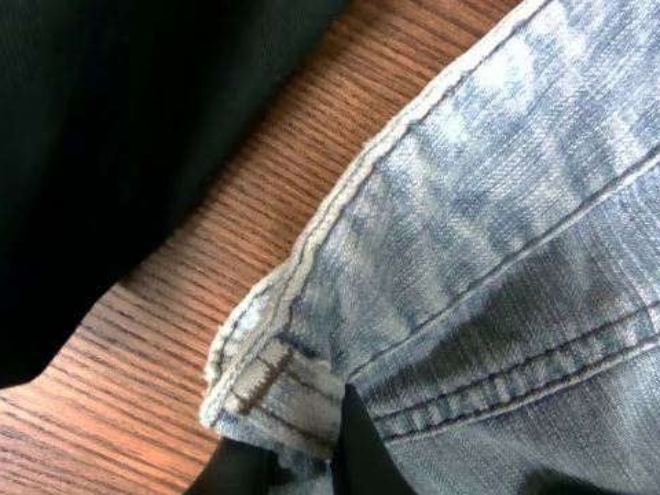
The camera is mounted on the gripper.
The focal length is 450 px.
Question: In the wrist camera, up or down from the end effector centerline, how far is the denim near (508, 282)?
Answer: A correction of 23 mm up.

Question: distance gripper fingertips→the black garment near (62, 110)?
Answer: Roughly 72 mm.

Question: Find the left/right offset of the denim near (508, 282) relative to the tips of the gripper.
Answer: Roughly 45 mm right for the denim near (508, 282).

Question: How far must I push the gripper forward so the fingertips line up with the denim near (508, 282)?
Answer: That'd be 14 mm.

